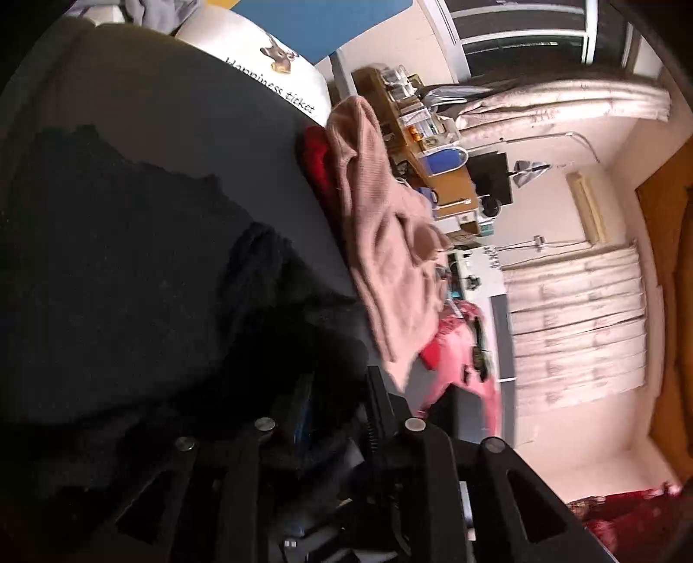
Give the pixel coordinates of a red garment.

column 316, row 160

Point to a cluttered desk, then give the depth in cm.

column 433, row 143, 117.6 cm

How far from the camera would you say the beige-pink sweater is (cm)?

35.0 cm

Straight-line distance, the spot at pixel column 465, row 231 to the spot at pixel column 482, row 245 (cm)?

36.6 cm

